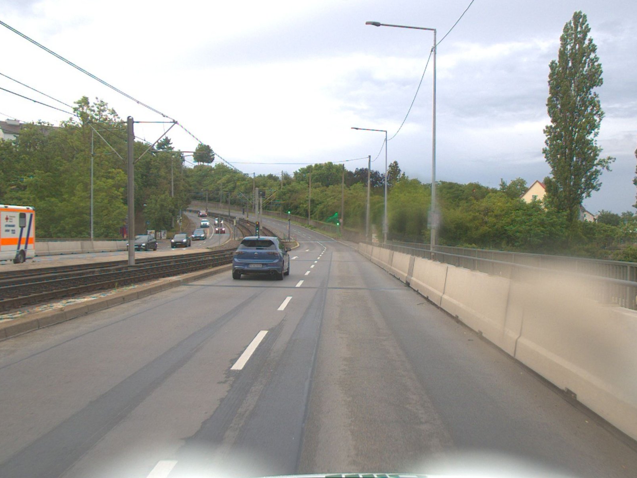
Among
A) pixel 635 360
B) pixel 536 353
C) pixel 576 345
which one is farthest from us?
pixel 536 353

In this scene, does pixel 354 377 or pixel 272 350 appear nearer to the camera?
pixel 354 377

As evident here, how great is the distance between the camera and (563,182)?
241ft

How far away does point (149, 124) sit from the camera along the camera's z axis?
28.7m

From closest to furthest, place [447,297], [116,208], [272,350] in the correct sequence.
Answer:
[272,350] → [447,297] → [116,208]

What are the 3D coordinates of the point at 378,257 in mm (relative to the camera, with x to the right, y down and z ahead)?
(3444, 1046, 36946)

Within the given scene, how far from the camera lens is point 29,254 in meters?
31.1

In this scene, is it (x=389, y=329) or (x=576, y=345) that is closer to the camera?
(x=576, y=345)

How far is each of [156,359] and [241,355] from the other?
1.05m

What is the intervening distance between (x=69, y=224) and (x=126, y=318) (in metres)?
57.9

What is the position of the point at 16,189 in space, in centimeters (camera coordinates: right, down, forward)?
(-3366, -534, 7302)

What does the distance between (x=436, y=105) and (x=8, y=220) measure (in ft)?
65.7

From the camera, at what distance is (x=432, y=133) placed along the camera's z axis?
29.5 m

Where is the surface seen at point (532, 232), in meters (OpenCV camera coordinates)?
(21.70, -0.60, 64.50)

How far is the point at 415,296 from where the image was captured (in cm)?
1715

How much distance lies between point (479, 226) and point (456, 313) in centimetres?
6021

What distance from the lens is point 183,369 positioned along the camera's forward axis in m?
7.43

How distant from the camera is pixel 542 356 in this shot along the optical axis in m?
7.41

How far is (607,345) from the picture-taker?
19.0ft

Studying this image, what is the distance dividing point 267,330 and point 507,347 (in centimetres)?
394

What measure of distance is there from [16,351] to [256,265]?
41.7ft

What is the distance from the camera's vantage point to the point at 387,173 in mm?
58706

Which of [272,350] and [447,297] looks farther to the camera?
[447,297]
